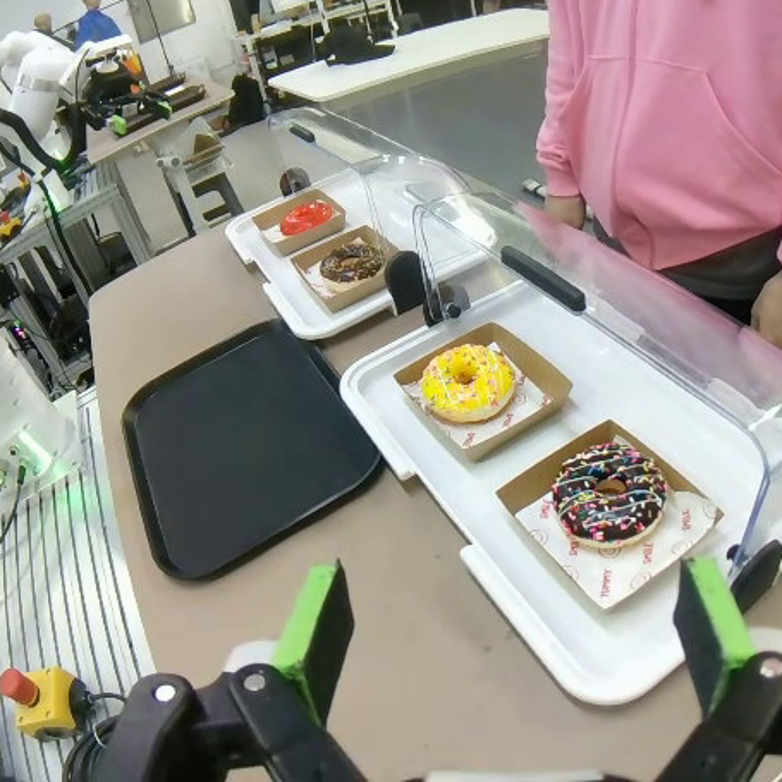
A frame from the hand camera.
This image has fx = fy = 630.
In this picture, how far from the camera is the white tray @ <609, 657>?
41.1 centimetres

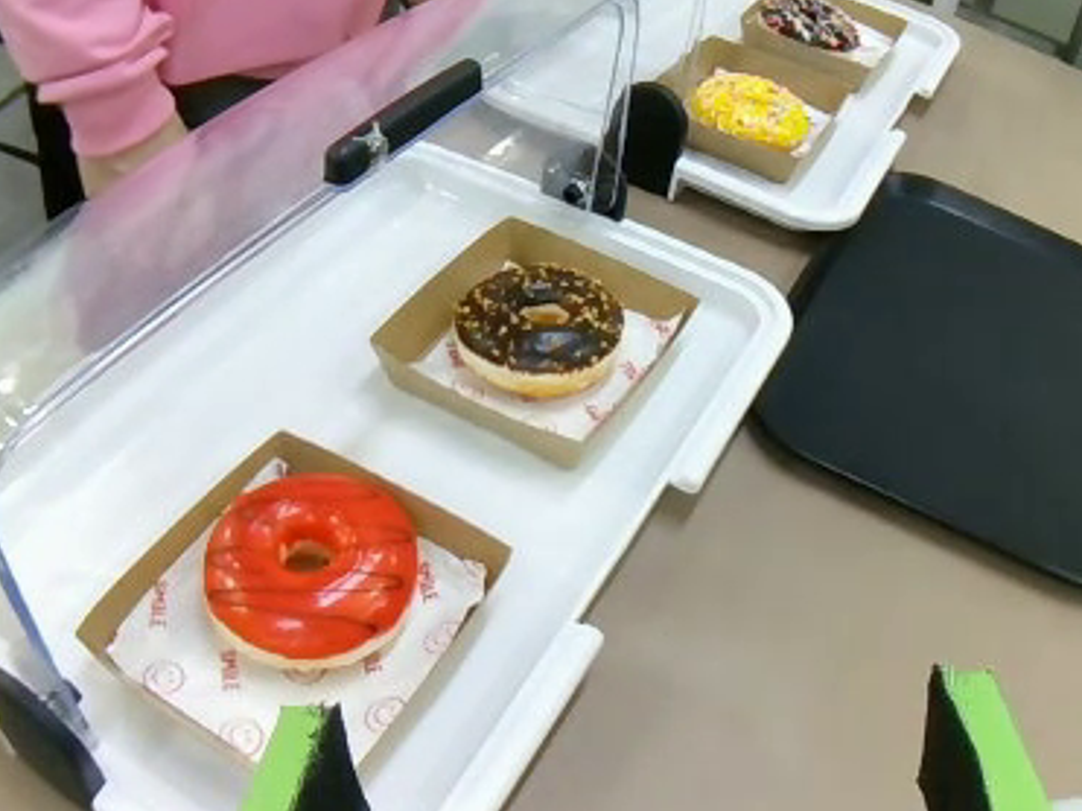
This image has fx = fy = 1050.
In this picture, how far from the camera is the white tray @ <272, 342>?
56.3 centimetres

